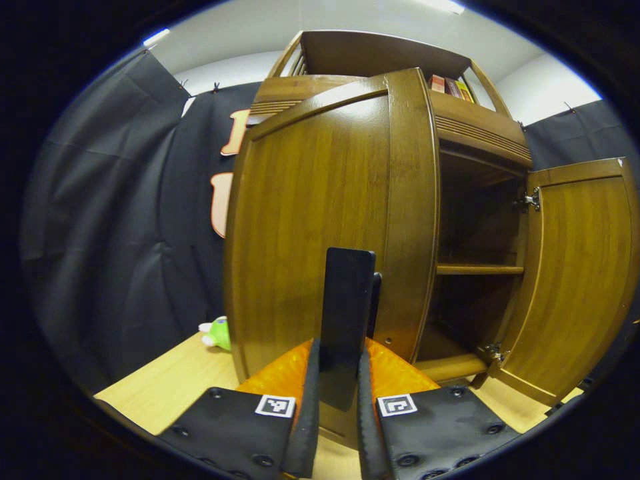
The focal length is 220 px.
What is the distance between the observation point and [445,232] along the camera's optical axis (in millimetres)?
623

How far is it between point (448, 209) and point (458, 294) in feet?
1.056

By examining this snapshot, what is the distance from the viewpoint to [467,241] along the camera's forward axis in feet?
1.741

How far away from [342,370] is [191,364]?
0.570 m

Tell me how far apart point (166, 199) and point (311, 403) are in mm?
1048

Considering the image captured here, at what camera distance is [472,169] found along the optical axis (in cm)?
33.3

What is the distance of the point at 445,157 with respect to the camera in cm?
31.2

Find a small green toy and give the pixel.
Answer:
(217, 333)

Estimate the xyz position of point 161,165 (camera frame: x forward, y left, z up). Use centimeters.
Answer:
(75.4, 76.5, 40.3)

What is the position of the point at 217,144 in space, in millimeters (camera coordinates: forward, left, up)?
(836, 496, 514)

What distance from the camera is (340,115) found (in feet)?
0.614

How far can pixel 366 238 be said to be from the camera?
0.162m

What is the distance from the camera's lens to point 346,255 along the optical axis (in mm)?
114

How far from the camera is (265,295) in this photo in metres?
0.254

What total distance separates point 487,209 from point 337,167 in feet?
1.622

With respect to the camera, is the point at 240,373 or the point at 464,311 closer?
the point at 240,373

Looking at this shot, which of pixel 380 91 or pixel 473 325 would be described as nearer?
pixel 380 91

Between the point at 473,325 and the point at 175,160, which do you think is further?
the point at 175,160
